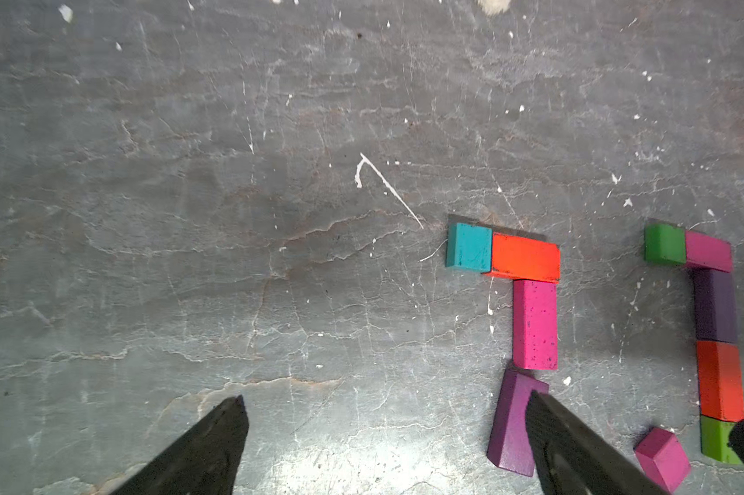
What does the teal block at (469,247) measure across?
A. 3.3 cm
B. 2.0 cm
A
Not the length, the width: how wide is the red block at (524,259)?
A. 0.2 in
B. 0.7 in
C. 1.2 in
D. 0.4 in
C
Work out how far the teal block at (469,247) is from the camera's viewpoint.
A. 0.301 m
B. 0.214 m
B
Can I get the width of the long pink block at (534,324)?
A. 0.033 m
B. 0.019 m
A
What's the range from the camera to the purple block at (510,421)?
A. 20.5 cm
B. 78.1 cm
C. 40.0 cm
A
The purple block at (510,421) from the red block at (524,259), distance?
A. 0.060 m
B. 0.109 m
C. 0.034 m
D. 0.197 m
B
